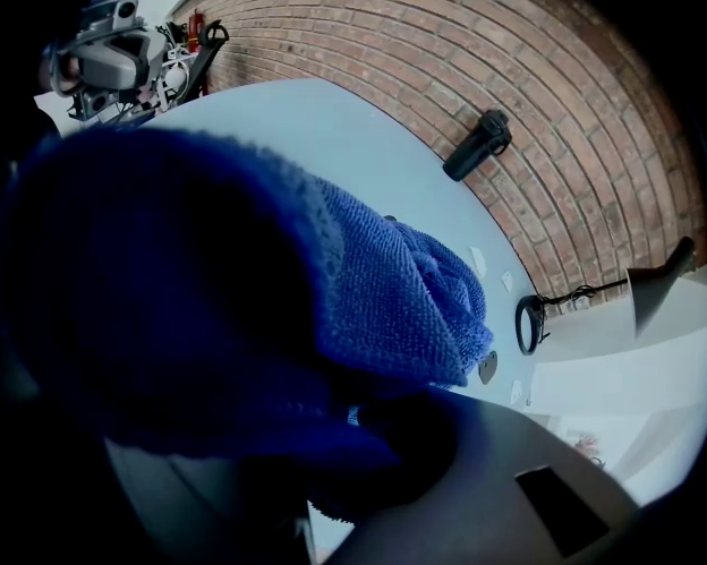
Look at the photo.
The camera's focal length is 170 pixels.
### Along the viewing direction, how far away is the spot at pixel (480,240)?
A: 351 mm
B: 219 mm
C: 137 mm
A

### Along the viewing direction, how far away is the spot at pixel (380,169)?
A: 165 mm
B: 297 mm
B

### Along the viewing direction, how far away is the spot at pixel (419,223)?
A: 285 mm
B: 133 mm
C: 612 mm
A

### Along the viewing direction, how far away is the spot at pixel (374,148)?
A: 66 mm
B: 317 mm
C: 144 mm
B

### Along the viewing direction, how far away is the spot at pixel (391,144)?
A: 176 mm
B: 690 mm
C: 348 mm
C

### Along the viewing direction, how far away is the spot at pixel (325,138)?
A: 598 mm
B: 130 mm
C: 279 mm
C

### 600 mm — is the spot at pixel (467,256) closer than that to the camera?
A: Yes
B: No
A

